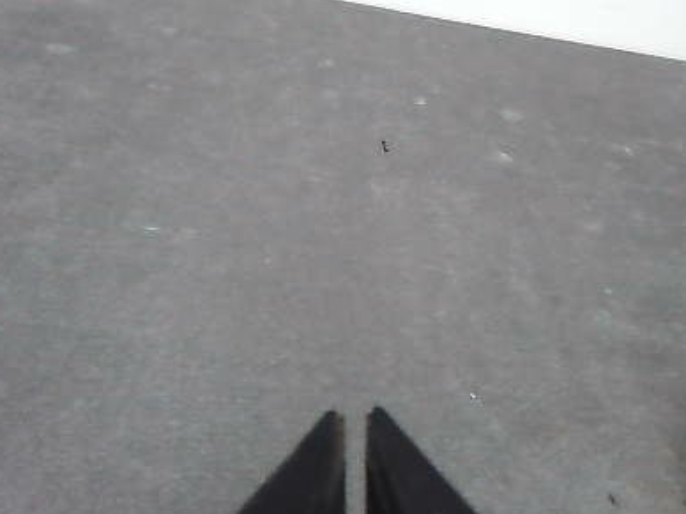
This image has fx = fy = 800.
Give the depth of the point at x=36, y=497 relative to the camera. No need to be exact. 0.24 metres.
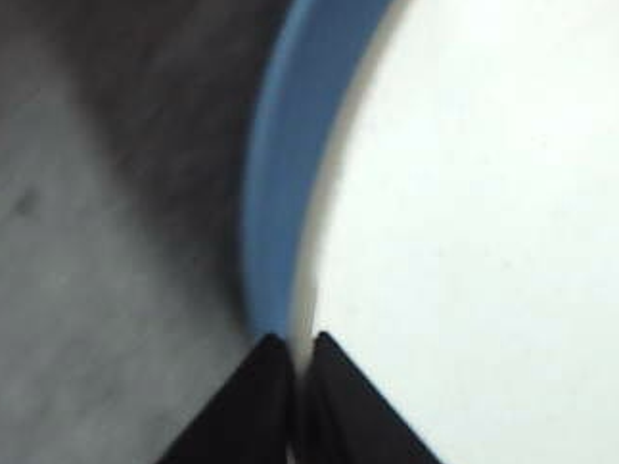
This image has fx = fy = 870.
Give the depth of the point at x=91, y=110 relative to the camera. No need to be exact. 0.19 metres.
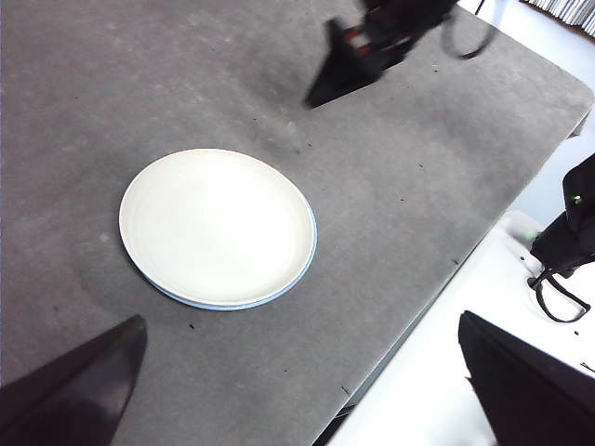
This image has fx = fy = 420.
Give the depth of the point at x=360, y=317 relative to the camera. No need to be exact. 0.45 metres.
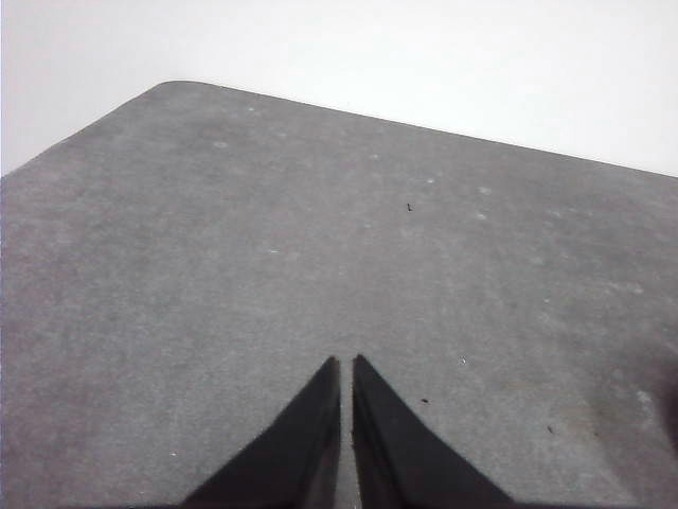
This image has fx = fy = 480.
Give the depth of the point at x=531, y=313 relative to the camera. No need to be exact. 0.37 metres.
